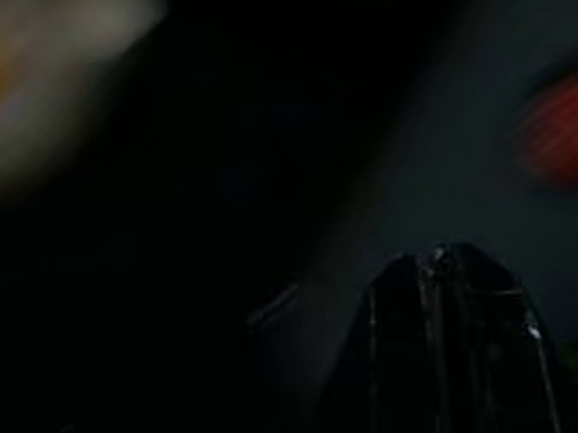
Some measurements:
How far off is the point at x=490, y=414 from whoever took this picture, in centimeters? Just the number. 7.5
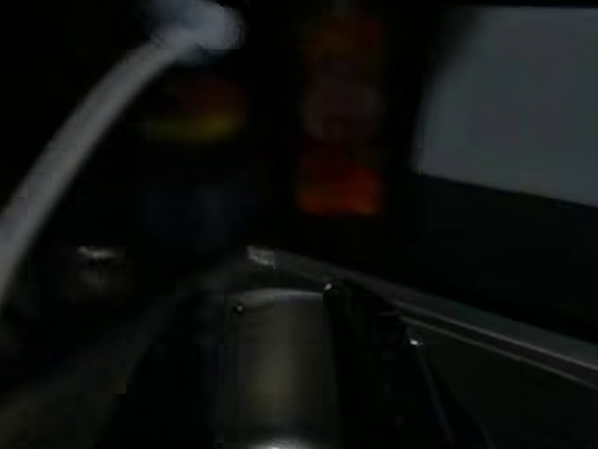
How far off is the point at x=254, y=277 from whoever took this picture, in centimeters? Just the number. 61.3
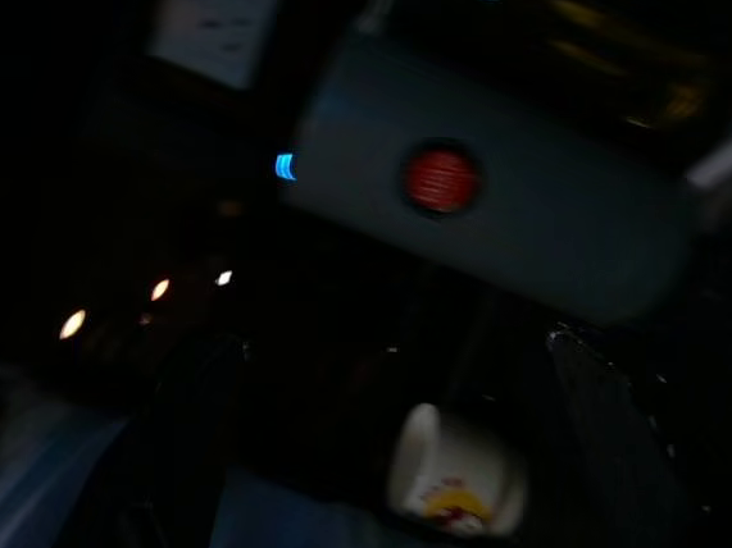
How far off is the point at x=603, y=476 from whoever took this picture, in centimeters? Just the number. 8.1
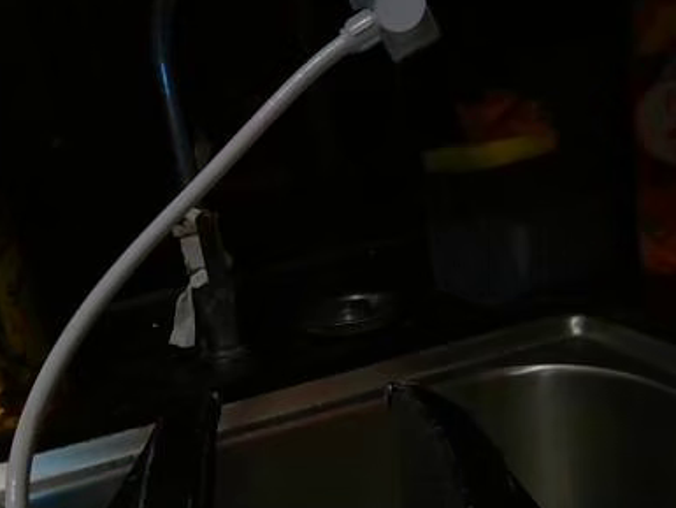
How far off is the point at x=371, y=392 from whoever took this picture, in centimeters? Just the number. 50.4
